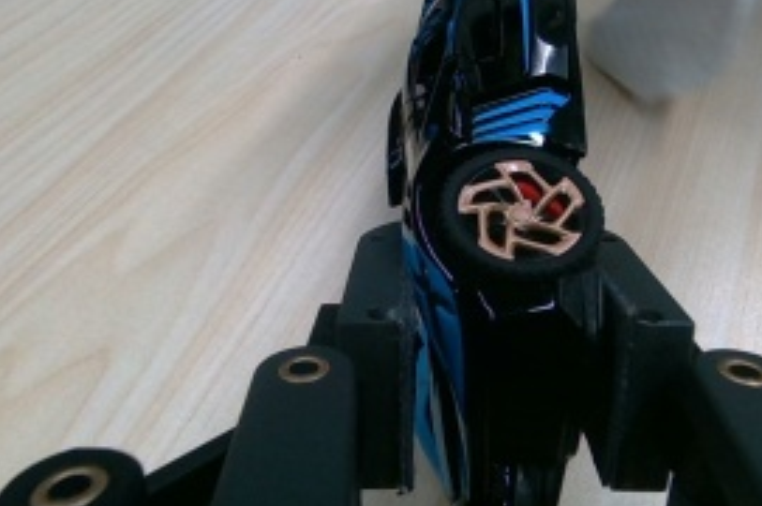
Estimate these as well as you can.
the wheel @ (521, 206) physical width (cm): 1.9
